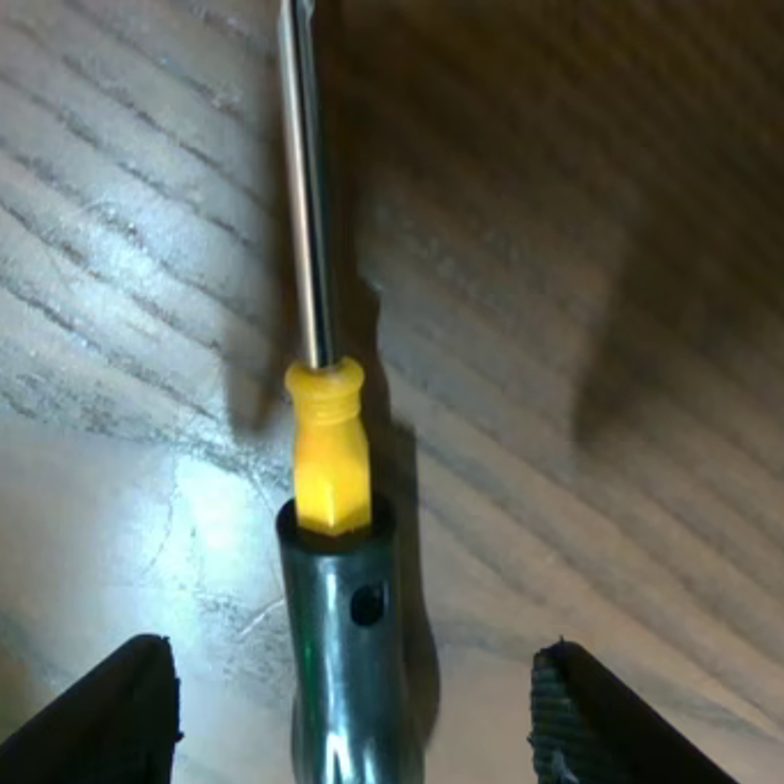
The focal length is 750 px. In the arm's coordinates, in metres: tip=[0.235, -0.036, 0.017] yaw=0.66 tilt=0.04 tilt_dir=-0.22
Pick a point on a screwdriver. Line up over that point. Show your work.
Screwdriver: at (357, 746)
Spot straight below the gripper: (349, 607)
Error right in the image ≈ 0.001 m
Error up in the image ≈ -0.028 m
Image right, in the arm's axes = (cos(yaw), sin(yaw)) = (cos(0.66), sin(0.66)) = (0.790, 0.613)
Image up, in the arm's axes = (-sin(yaw), cos(yaw)) = (-0.613, 0.790)
Move = error right × image right + error up × image up = 0.001 × (0.790, 0.613) + (-0.028) × (-0.613, 0.790) = (0.018, -0.022) m
Target = tip + move = (0.235, -0.036) + (0.018, -0.022) = (0.253, -0.058) m
Distance to move = √(0.018² + (-0.022)²) = 0.028 m
Lined up before moving (within 0.02 m)? 0.028 ≥ 0.02, so no
